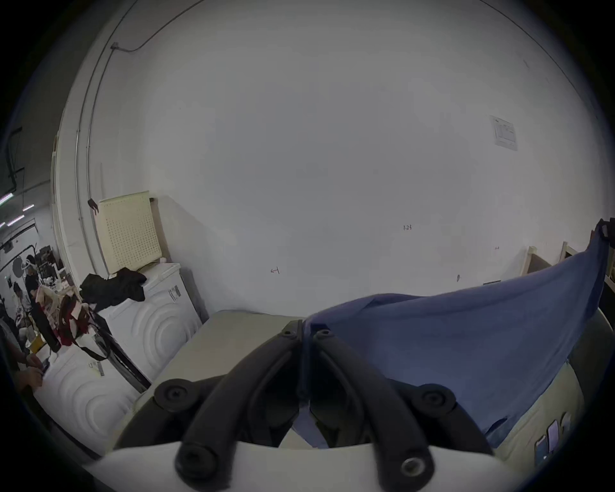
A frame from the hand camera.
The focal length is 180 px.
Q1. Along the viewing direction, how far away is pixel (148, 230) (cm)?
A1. About 85.8 cm.

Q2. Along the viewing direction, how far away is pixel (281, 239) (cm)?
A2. About 85.4 cm.

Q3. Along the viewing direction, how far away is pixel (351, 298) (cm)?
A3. About 88.6 cm.

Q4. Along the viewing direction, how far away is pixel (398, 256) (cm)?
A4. About 77.2 cm.

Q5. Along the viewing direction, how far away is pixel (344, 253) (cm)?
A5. About 81.6 cm.

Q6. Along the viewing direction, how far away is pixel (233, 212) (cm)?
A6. About 85.5 cm.

